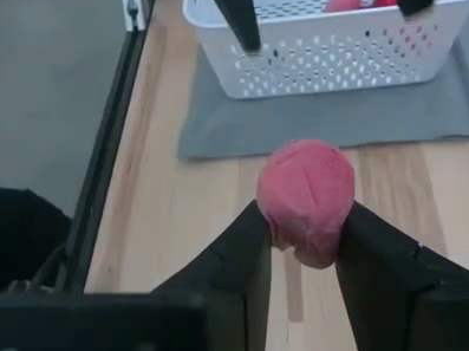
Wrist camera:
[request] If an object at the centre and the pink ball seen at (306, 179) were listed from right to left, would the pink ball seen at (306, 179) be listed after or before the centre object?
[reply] before
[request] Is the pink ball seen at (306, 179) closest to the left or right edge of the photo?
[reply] right
